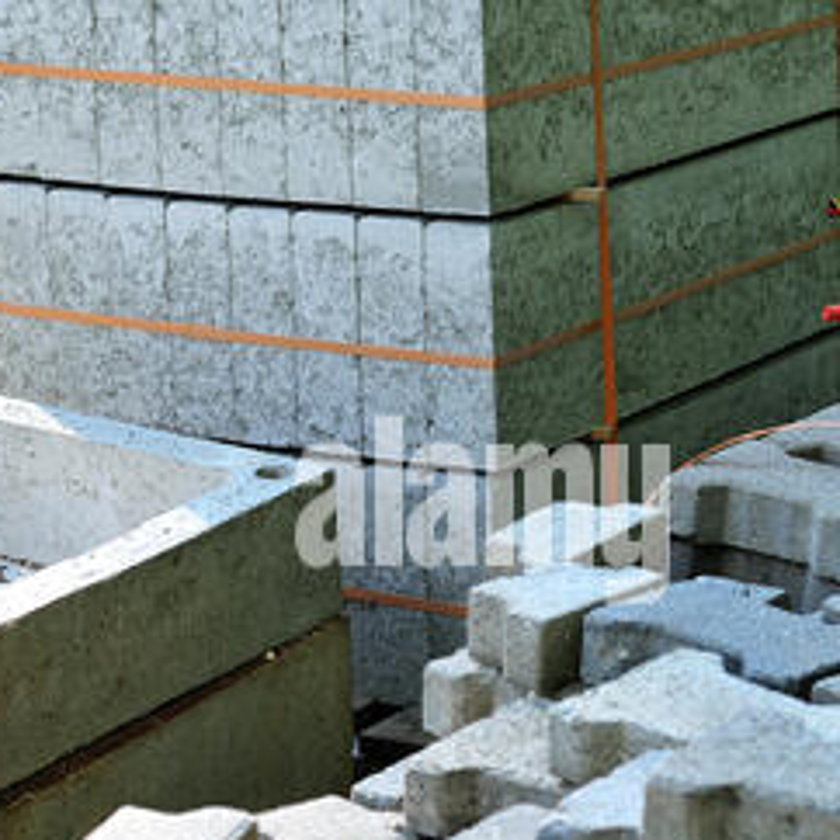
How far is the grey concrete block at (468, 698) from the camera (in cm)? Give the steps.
Edge pixels: (421, 725), (505, 685)
True size ≈ 22.3 cm
Apparent size = √((505 − 421)² + (725 − 685)²) = 93 px
Focal length ≈ 2340 px
Depth = focal length × true size ÷ apparent size = 2340 × 22.3 ÷ 93 = 561.1 cm
